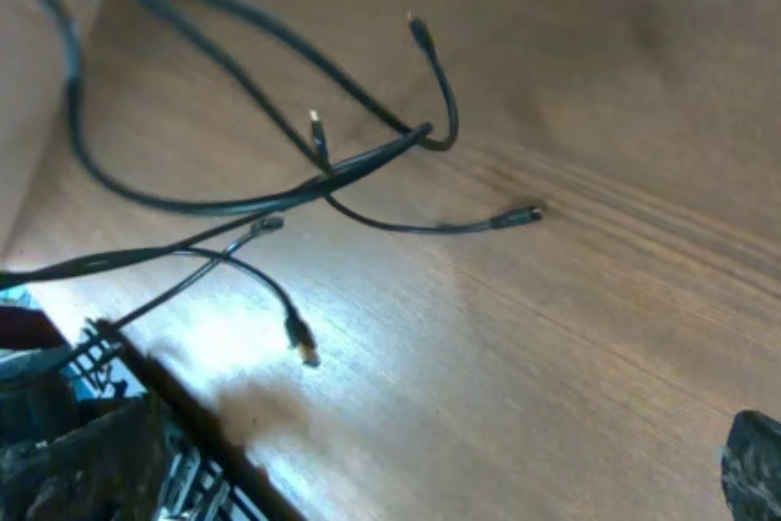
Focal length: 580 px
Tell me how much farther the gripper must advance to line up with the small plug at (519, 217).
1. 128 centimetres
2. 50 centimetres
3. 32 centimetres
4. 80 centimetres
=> 3. 32 centimetres
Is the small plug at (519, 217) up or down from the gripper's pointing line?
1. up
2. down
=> 2. down
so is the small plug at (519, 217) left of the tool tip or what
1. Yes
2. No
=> 2. No
